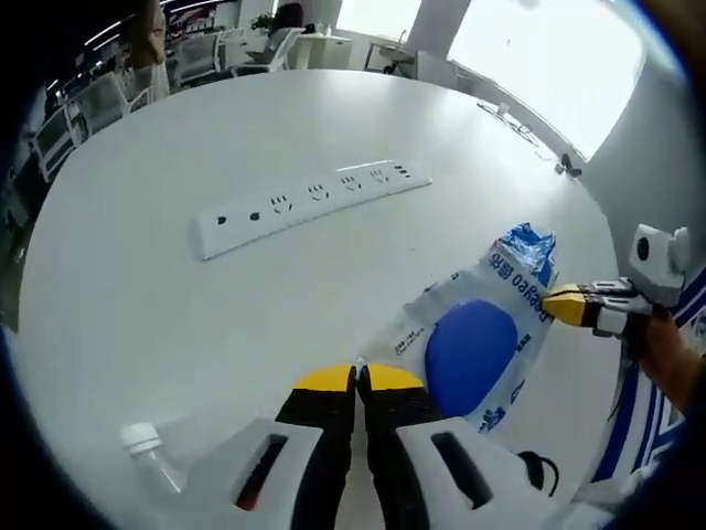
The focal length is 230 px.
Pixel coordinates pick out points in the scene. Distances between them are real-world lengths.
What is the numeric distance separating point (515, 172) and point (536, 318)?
0.442 m

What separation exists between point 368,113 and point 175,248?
40.7 cm

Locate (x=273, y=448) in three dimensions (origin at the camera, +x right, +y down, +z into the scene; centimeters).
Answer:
(-2.4, 5.2, 4.6)

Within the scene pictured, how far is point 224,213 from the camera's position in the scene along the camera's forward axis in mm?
193

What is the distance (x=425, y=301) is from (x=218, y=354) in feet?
0.518

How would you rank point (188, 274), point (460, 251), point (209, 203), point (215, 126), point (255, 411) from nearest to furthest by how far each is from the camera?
point (255, 411)
point (188, 274)
point (209, 203)
point (460, 251)
point (215, 126)

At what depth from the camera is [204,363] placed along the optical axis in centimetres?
12.6

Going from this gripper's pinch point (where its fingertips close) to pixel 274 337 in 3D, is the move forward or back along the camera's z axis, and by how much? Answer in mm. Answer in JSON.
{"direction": "forward", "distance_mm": 27}

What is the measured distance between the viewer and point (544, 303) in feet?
0.557

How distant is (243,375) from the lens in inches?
5.16

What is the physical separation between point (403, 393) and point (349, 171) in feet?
0.812

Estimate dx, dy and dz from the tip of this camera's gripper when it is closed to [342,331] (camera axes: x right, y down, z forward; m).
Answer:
(-0.010, 0.000, 0.042)

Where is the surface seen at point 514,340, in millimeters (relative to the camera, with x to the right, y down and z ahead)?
(135, 67, 161)

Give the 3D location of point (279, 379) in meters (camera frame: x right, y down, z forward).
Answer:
(-0.054, 0.079, 0.137)

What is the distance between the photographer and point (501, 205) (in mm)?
328

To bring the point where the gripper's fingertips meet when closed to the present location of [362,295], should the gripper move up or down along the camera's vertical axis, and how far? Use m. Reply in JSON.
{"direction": "up", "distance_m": 0.025}

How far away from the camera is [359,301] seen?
182 mm

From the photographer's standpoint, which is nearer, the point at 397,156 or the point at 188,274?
the point at 188,274

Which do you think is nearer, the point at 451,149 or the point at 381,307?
the point at 381,307

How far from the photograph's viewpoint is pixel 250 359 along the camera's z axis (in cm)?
13.9

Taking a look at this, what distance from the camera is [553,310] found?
0.161 metres

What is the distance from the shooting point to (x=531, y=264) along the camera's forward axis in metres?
0.226

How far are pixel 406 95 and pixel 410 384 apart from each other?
0.728 m

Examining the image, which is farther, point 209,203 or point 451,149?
point 451,149

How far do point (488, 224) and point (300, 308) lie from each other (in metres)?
0.265

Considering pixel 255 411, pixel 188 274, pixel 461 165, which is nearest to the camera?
pixel 255 411

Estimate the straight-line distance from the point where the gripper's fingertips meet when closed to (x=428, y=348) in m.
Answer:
0.055
